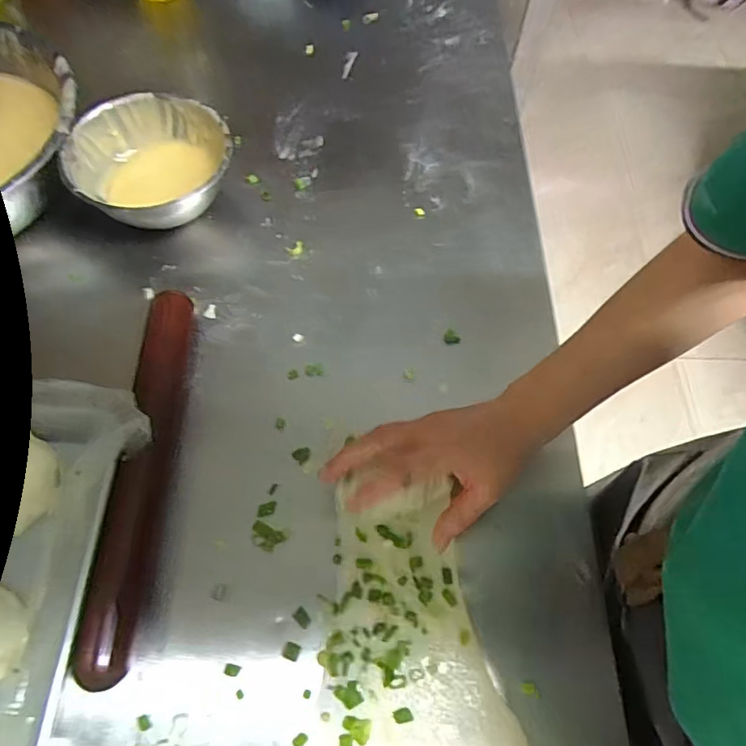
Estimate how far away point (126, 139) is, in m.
0.527
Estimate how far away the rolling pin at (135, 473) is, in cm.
44.0
